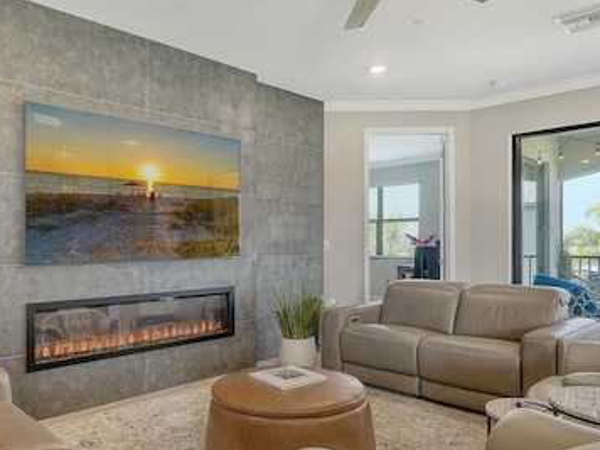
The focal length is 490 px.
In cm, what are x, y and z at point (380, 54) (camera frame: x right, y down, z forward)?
(65, -141, 422)

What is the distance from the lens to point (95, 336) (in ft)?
11.0

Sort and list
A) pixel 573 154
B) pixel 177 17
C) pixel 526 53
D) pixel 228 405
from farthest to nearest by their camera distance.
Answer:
pixel 573 154
pixel 526 53
pixel 177 17
pixel 228 405

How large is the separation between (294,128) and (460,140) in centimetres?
193

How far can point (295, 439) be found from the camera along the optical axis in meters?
2.14

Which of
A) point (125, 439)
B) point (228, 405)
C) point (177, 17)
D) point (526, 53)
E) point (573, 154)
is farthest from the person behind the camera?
point (573, 154)

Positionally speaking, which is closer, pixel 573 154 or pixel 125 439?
pixel 125 439

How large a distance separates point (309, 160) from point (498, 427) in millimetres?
3996

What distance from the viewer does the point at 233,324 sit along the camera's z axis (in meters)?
4.26

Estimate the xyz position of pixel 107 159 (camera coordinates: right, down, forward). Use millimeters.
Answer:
(-1381, -467, 3397)

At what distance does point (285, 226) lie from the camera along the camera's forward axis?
503 cm

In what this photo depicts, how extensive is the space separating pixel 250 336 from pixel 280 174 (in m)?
1.66

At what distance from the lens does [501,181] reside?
18.1 ft

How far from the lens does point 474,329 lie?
12.8 ft

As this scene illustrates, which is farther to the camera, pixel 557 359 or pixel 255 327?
pixel 255 327

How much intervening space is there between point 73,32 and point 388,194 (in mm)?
7017

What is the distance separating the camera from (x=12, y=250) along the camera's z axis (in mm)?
2911

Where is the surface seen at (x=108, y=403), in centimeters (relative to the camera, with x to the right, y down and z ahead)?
(-137, 128, 335)

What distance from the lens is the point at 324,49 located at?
13.3ft

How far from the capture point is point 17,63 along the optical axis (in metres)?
2.99

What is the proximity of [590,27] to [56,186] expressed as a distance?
3.88 metres

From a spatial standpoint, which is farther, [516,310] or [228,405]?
[516,310]

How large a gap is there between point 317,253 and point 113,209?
253 centimetres
